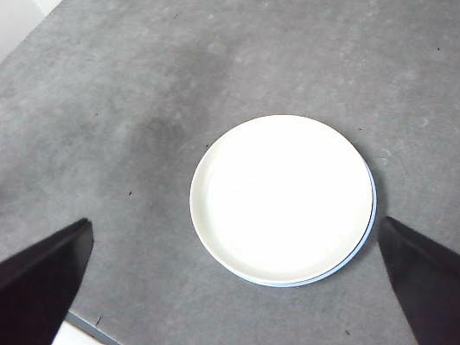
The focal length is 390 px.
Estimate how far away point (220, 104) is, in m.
0.576
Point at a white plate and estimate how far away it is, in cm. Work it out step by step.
Location: (282, 198)
Edge pixels: (220, 263), (345, 138)
Span in the image = √((345 - 220)² + (263 - 138)²) = 177 px
Actual span ≈ 20.1 cm
Depth = focal length × actual span / span in the image = 390 × 20.1 / 177 = 44.3 cm
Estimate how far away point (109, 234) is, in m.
0.495
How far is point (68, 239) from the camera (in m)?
0.106
